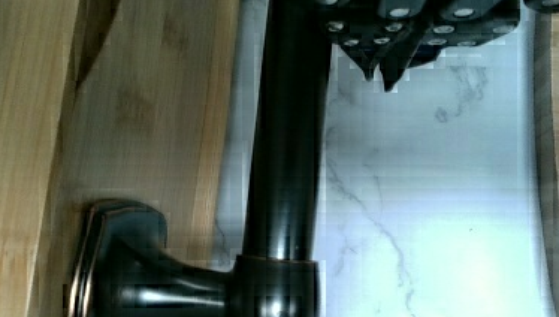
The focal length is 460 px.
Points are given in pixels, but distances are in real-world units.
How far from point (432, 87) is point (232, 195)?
10.7 centimetres

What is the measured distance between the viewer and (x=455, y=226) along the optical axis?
206 mm

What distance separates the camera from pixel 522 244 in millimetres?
199

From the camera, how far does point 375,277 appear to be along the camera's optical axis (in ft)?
0.682

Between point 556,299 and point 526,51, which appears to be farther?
point 526,51

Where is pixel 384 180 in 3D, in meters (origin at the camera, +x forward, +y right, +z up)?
(0.214, 0.049, -0.010)

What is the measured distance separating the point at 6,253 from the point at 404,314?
0.162 m

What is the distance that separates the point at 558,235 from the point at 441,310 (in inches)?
2.25

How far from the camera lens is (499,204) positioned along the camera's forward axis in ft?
0.669

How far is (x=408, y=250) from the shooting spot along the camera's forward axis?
20.7 cm

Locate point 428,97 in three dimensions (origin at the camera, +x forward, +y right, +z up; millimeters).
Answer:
(217, 70, 29)

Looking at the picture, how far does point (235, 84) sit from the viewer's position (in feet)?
0.717

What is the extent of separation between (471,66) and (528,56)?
2.6 cm

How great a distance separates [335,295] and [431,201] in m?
0.061

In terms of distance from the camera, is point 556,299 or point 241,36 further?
point 241,36

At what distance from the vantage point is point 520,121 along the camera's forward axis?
0.681 ft

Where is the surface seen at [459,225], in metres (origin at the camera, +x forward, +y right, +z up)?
(0.206, 0.081, -0.030)

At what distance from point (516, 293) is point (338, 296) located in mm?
76

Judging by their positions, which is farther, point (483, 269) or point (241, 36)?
point (241, 36)

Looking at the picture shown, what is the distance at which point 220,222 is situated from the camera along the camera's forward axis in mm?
213

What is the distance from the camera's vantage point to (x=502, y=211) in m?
0.203
